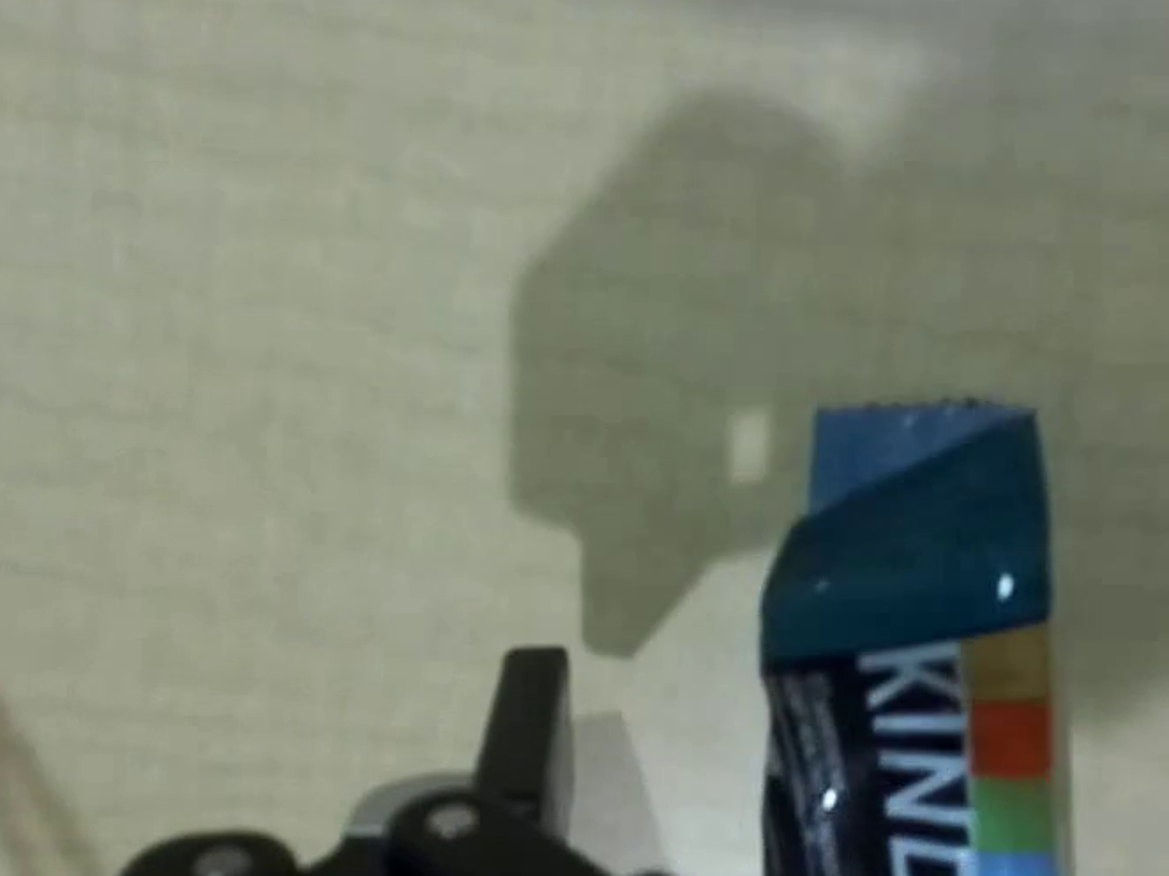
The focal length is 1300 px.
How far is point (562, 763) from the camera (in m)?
0.14
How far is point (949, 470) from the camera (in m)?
0.15
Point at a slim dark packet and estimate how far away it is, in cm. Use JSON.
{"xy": [910, 594], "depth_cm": 15.0}
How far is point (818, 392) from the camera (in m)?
0.17
